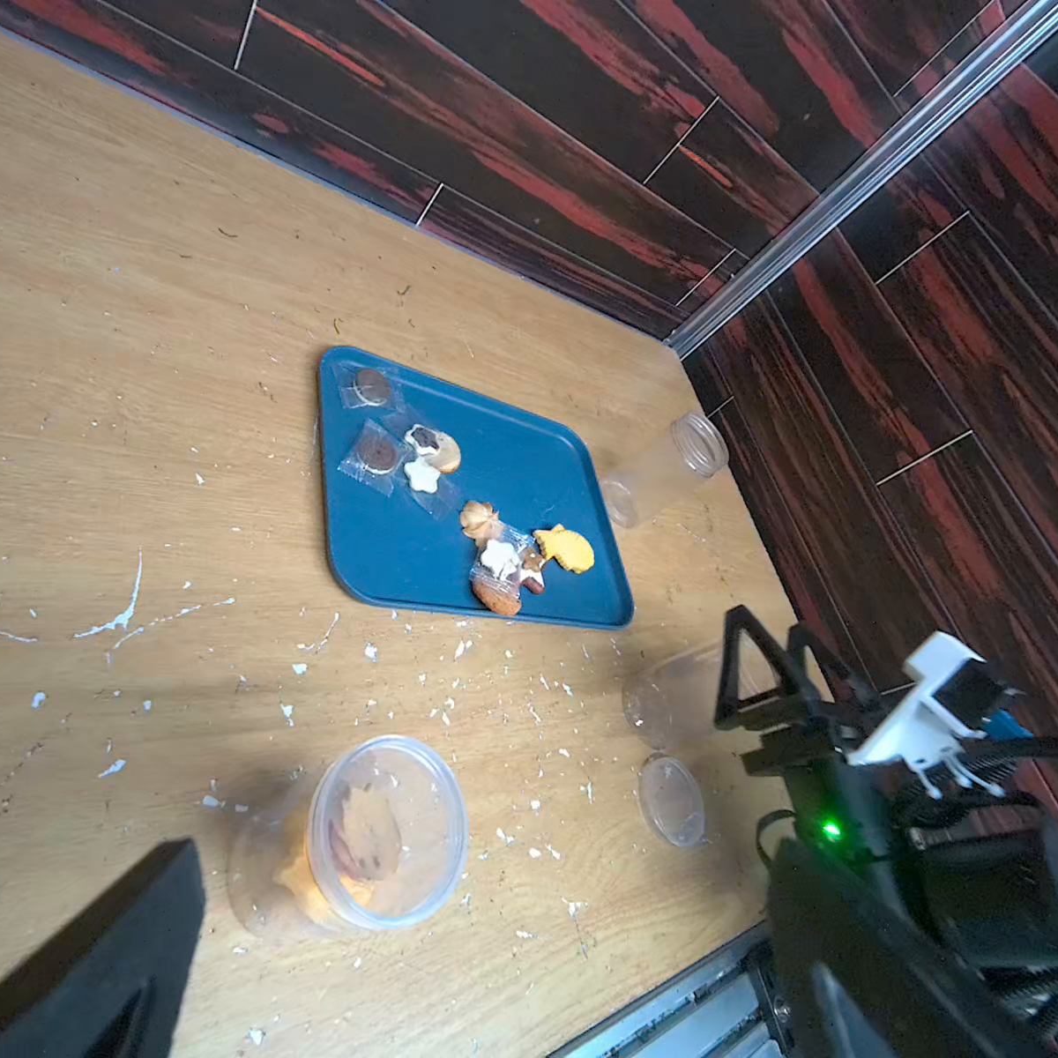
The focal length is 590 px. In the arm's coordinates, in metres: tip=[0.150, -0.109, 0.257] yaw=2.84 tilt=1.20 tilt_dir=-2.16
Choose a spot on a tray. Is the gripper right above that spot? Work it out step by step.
Tray: pixel (404, 556)
Where the gripper would land: (142, 958)
Gap right in the picture ~ 0.109 m
Gap up in the picture ~ 0.237 m
Picture right, in the arm's axes = (cos(yaw), sin(yaw)) = (cos(2.84), sin(2.84)) = (-0.955, 0.297)
Picture up, in the arm's axes = (-sin(yaw), cos(yaw)) = (-0.297, -0.955)
Move = gap right * picture right + gap up * picture up = 0.109 * (-0.955, 0.297) + 0.237 * (-0.297, -0.955) = (-0.174, -0.194) m
New position = tip + move = (0.150, -0.109) + (-0.174, -0.194) = (-0.024, -0.303) m
Length of the move = sqrt((-0.174)**2 + (-0.194)**2) = 0.261 m
Lined up (within 0.02 m)? 0.261 >= 0.02, so no
